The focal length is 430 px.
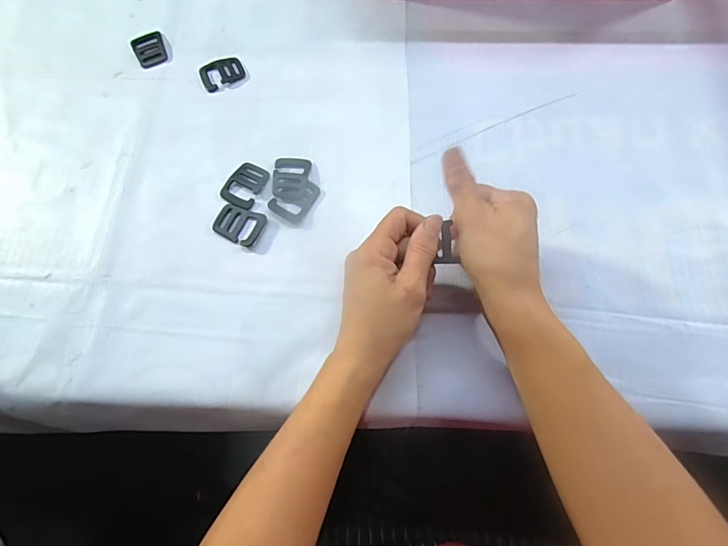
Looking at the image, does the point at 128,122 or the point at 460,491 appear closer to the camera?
the point at 128,122

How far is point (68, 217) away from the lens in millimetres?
375

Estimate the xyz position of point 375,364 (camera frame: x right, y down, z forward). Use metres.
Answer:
(0.007, 0.061, 0.283)

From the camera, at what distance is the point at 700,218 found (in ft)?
1.239

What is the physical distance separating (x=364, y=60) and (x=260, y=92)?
0.110m

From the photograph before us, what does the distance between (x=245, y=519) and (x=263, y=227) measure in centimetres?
22.3

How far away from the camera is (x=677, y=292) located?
0.352 metres

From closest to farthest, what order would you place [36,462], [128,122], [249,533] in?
[249,533] → [128,122] → [36,462]

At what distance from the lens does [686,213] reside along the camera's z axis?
0.379 m

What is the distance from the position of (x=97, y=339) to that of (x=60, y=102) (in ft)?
0.828

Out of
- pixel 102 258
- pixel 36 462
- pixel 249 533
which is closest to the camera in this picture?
pixel 249 533

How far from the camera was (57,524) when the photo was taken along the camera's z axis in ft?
1.511

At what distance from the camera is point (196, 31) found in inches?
17.41

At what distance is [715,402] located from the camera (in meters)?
0.324

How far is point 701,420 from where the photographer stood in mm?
321

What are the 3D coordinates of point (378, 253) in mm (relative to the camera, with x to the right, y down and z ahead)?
(9, -13, 292)

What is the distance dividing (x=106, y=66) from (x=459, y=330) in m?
0.436

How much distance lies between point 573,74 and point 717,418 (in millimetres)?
320

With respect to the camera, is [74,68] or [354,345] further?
[74,68]

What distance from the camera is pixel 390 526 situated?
449 millimetres

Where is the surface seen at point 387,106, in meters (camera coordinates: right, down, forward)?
(0.021, -0.161, 0.415)

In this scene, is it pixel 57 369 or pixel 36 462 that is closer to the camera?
pixel 57 369

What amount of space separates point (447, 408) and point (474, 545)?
8.04 inches
